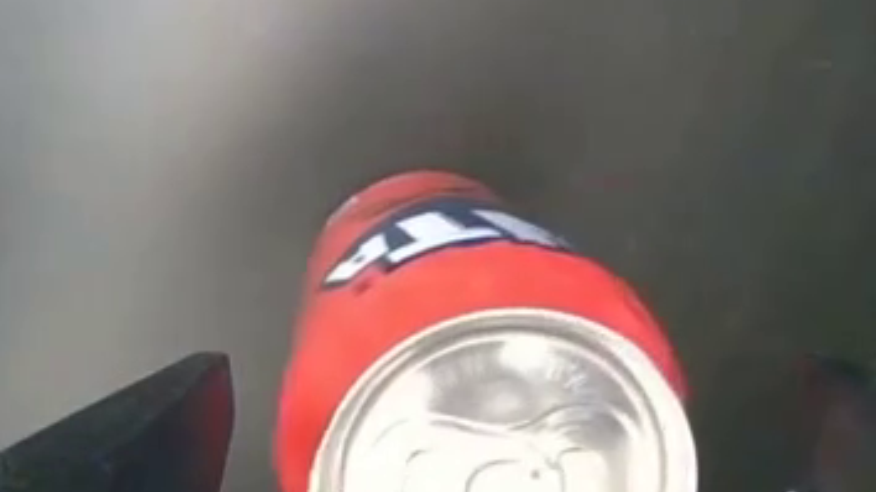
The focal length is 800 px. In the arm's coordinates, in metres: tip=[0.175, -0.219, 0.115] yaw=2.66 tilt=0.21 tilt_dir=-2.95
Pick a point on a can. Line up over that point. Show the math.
Can: at (488, 443)
Going straight down, the gripper lands at: (506, 390)
Offset right in the picture ≈ -0.004 m
Offset up in the picture ≈ -0.004 m
Picture right, in the arm's axes = (cos(yaw), sin(yaw)) = (cos(2.66), sin(2.66)) = (-0.886, 0.463)
Picture up, in the arm's axes = (-sin(yaw), cos(yaw)) = (-0.463, -0.886)
Move = offset right × picture right + offset up × picture up = -0.004 × (-0.886, 0.463) + (-0.004) × (-0.463, -0.886) = (0.005, 0.002) m
New position = tip + move = (0.175, -0.219) + (0.005, 0.002) = (0.180, -0.217) m
Length of the move = √(0.005² + 0.002²) = 0.005 m
Already lined up (within 0.02 m)? 0.005 < 0.02, so yes
